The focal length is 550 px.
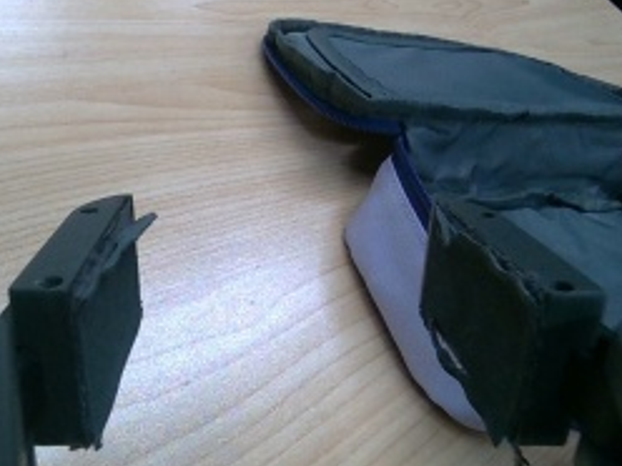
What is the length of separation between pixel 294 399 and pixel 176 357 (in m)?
0.042

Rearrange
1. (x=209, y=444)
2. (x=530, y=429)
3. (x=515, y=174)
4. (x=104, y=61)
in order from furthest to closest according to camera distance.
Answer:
(x=515, y=174), (x=104, y=61), (x=209, y=444), (x=530, y=429)

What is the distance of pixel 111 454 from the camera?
14.4 cm

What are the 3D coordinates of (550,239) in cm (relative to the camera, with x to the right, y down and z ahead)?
(11.6, 0.3, 28.2)

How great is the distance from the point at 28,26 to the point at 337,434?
0.670 feet

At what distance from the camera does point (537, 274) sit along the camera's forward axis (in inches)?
3.25

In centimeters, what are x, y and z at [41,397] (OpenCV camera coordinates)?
(-3.9, 2.4, 7.5)

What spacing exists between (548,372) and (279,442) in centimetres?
10.8

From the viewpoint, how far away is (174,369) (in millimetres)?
166

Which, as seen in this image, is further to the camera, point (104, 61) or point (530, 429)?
point (104, 61)

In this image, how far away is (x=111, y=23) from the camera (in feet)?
0.797

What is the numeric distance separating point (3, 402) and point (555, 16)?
535 mm

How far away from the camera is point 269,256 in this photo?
208 mm

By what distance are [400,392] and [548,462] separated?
0.064m

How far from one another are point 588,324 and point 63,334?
0.073 m

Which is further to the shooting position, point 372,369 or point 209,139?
point 209,139

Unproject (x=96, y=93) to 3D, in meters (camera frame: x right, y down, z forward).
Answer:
(-0.088, -0.057, 0.215)

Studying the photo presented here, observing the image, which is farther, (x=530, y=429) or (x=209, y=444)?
(x=209, y=444)

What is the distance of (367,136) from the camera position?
0.278 m

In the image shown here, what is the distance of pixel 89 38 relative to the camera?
231 millimetres

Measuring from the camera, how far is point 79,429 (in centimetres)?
7.7

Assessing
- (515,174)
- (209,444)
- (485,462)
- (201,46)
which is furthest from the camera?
(515,174)

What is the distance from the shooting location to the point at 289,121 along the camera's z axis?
25.9 cm
